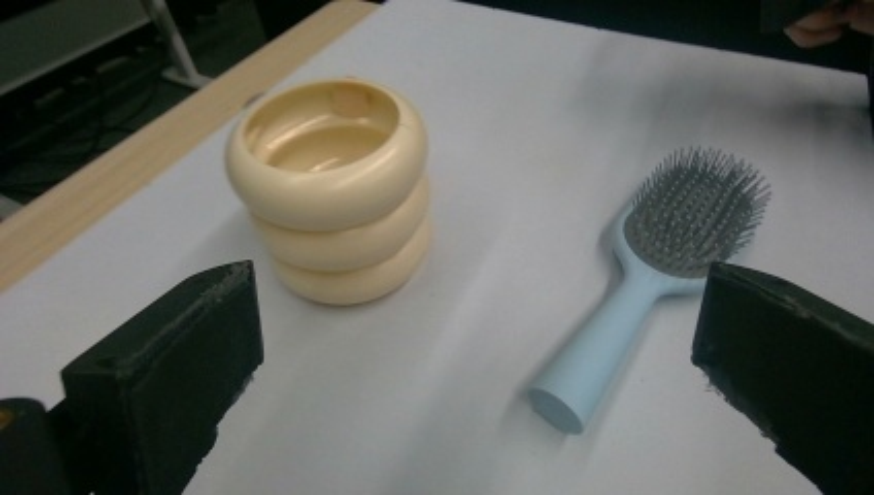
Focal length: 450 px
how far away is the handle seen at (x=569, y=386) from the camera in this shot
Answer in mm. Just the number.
209
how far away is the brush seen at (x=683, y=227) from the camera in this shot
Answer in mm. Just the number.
264
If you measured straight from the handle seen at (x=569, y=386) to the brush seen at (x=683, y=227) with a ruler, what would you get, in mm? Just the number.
126
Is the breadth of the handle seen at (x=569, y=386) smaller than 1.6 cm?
No
